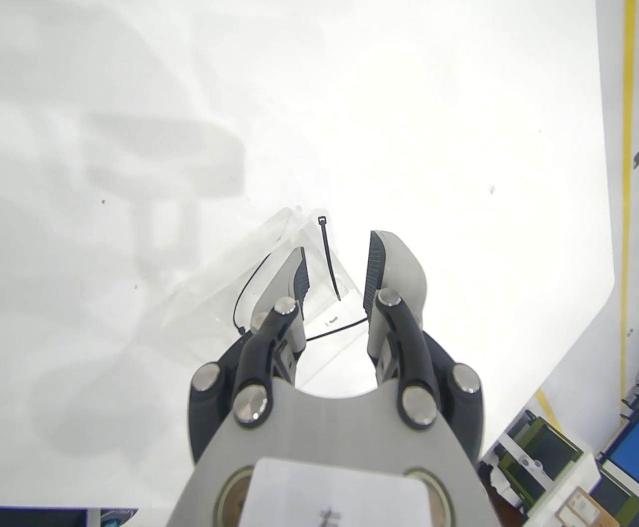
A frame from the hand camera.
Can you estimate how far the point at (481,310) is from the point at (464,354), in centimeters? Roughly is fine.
7

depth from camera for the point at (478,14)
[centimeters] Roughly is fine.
18

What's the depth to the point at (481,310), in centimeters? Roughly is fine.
31

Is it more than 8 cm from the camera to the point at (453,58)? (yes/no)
yes

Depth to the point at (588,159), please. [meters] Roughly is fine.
0.30

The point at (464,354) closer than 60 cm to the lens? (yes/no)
yes

